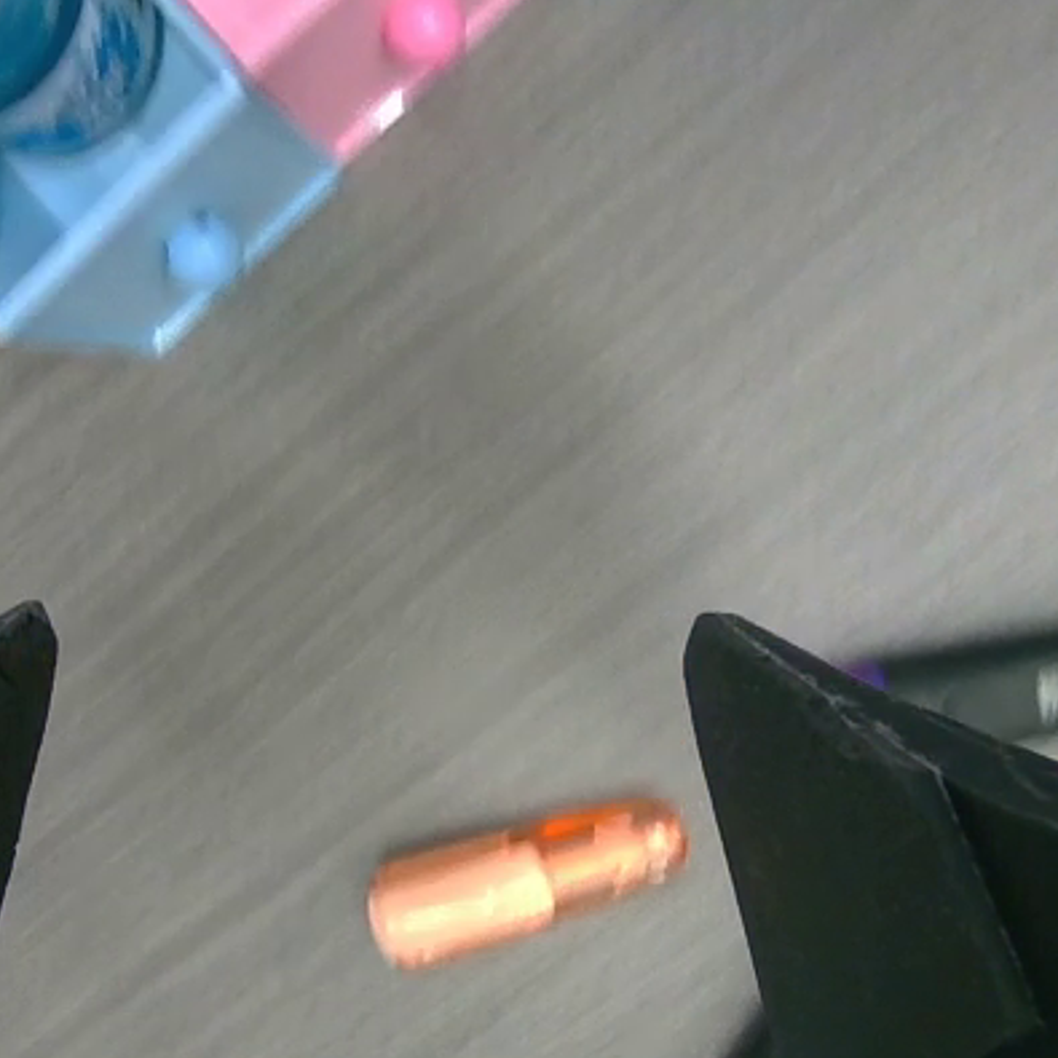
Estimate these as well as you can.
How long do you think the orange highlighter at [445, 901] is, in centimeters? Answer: Best guess, 8.4 centimeters.
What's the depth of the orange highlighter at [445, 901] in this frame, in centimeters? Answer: That's 27.3 centimeters.
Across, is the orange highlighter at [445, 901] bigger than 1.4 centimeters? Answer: Yes.
